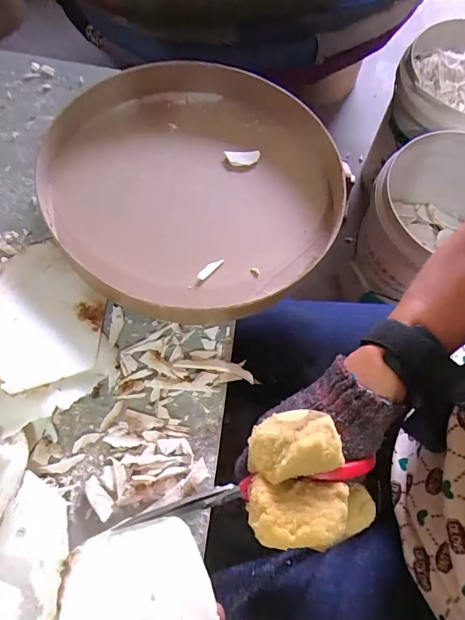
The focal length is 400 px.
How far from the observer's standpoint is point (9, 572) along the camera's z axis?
295 millimetres

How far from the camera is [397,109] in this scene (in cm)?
79.8

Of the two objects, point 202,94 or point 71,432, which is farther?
point 202,94

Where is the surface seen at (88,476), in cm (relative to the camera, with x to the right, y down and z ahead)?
(-12.0, 13.8, 33.6)

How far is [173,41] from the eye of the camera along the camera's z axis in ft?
2.418

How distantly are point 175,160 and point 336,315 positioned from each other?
0.251 m

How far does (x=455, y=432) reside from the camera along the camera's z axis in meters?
0.266

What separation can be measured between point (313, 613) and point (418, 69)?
33.51 inches

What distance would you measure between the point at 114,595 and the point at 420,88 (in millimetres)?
868

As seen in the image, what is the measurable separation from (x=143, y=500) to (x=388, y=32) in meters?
0.894

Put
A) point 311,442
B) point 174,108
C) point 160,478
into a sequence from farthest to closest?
point 174,108, point 160,478, point 311,442

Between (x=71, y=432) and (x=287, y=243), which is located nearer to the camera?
(x=71, y=432)

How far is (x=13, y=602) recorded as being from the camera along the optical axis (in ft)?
0.909

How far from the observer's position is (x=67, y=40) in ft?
3.889

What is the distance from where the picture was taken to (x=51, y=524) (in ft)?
1.017

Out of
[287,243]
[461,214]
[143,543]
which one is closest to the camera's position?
[143,543]

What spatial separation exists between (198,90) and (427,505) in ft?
1.582

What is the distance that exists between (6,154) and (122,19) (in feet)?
1.606

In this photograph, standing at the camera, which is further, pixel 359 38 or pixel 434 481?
pixel 359 38

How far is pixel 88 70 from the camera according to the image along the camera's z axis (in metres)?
0.504

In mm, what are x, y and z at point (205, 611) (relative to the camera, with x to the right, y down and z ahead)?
(-17, 185, 248)

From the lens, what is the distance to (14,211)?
0.427 metres

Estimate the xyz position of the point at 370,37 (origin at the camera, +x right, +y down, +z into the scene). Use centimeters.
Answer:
(26.1, -51.7, 76.6)
